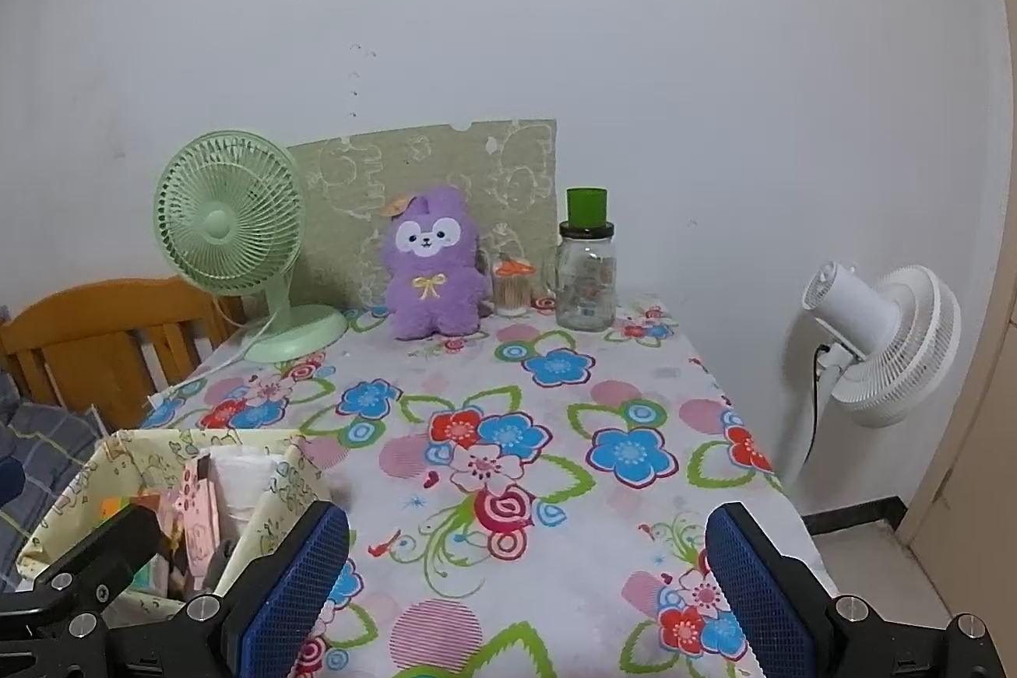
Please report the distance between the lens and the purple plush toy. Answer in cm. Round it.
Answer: 62
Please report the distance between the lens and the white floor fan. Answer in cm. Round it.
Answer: 59
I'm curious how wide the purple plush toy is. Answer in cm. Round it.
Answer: 13
